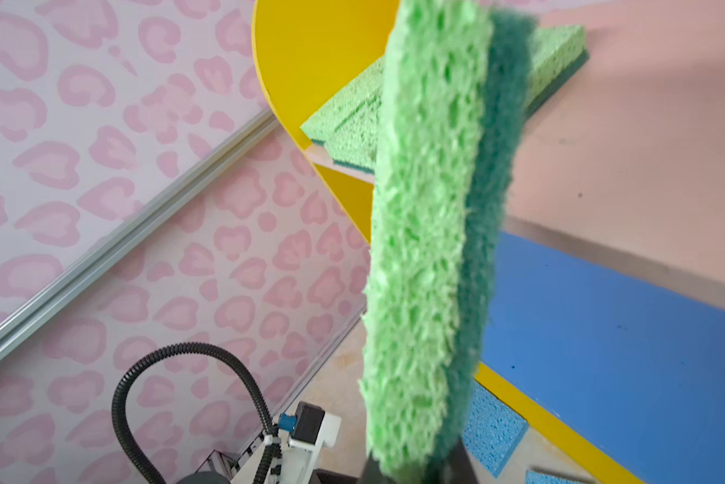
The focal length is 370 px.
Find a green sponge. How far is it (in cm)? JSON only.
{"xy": [456, 52], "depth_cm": 5.8}
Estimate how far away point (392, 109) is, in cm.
6.1
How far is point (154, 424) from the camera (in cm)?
63.9
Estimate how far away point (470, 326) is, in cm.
7.0
